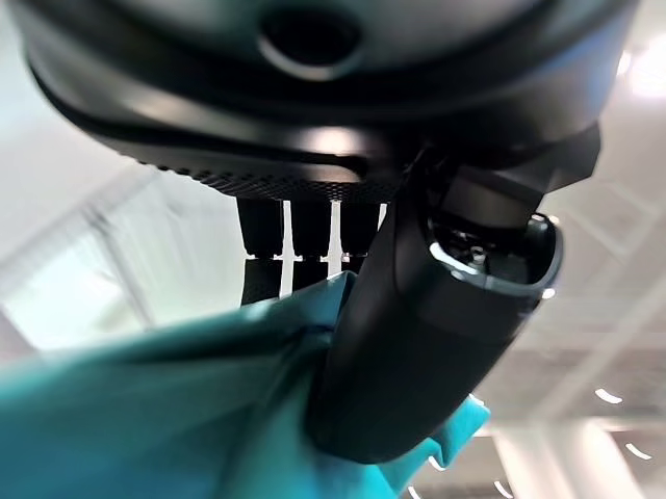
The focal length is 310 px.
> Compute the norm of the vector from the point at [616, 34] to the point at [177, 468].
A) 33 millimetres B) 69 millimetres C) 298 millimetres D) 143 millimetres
D
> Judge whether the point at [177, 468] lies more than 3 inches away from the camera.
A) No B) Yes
B
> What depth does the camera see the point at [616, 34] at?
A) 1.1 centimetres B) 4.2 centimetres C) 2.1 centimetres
B
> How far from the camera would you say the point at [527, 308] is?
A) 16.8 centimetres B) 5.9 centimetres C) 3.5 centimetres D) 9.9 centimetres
B
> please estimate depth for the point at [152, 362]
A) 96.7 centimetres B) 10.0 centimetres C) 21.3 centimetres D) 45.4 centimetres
B
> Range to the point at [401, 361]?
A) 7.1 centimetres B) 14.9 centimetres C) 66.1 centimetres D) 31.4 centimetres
A
